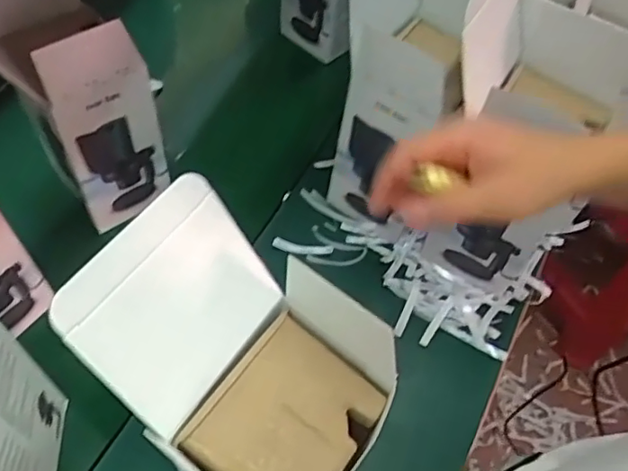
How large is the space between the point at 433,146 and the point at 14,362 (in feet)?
1.34

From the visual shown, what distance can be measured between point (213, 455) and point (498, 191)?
26.9 centimetres

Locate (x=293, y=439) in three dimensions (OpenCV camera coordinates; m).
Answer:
(-0.016, 0.153, 0.433)

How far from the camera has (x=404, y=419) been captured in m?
0.68

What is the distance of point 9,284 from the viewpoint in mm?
634

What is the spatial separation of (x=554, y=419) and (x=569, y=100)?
1.04 m

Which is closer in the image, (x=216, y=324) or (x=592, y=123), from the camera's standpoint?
(x=216, y=324)

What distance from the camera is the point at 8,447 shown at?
494 millimetres

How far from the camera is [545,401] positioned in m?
1.46

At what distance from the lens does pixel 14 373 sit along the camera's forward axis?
50.9 centimetres

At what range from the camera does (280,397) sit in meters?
0.44

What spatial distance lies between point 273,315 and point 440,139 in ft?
0.61

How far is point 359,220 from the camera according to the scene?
2.595 feet

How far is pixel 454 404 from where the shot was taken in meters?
0.69

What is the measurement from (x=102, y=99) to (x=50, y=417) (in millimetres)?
346

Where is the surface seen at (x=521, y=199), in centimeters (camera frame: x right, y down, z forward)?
(13.0, -2.3, 37.9)

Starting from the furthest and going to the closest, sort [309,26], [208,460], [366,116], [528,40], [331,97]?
[331,97], [309,26], [366,116], [528,40], [208,460]

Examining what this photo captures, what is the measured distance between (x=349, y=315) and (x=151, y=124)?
0.41 m

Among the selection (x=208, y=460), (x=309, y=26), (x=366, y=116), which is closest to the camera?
(x=208, y=460)

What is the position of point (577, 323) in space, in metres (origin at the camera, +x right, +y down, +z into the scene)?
(0.679, 0.228, 1.559)

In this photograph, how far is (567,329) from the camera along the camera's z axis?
1.56 metres

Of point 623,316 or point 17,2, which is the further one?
point 623,316
